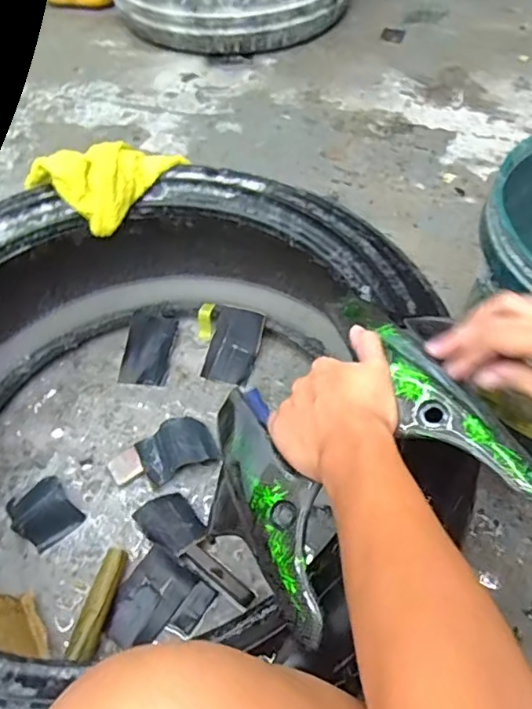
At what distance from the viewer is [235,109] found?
1282mm

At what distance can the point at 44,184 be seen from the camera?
715 millimetres

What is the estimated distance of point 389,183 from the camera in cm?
110.9

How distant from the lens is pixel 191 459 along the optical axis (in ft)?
2.41

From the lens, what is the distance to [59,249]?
83.0 cm

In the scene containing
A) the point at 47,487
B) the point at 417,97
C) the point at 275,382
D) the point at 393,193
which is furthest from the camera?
the point at 417,97

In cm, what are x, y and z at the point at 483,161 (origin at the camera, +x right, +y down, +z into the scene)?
(43.7, -38.7, 114.3)

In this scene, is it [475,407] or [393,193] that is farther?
[393,193]

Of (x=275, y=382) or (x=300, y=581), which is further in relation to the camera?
(x=275, y=382)

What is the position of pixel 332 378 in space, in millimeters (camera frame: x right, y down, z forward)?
(49, 18, 425)

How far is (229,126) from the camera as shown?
1.24m

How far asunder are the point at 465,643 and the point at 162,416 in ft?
2.08

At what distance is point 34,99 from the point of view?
1.35 metres

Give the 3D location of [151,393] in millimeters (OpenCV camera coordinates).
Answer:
(-167, 57, 835)

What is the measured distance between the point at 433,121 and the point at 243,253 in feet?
2.05

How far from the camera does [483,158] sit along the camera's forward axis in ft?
3.77

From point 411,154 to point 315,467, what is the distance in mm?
954

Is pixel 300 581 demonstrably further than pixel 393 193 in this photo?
No

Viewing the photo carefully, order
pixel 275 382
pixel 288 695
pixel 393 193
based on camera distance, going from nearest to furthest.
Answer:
pixel 288 695, pixel 275 382, pixel 393 193

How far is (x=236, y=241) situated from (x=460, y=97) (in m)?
0.75

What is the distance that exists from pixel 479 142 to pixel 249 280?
0.62m

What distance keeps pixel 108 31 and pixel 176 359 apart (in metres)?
1.17

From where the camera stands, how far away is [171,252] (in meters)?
0.89
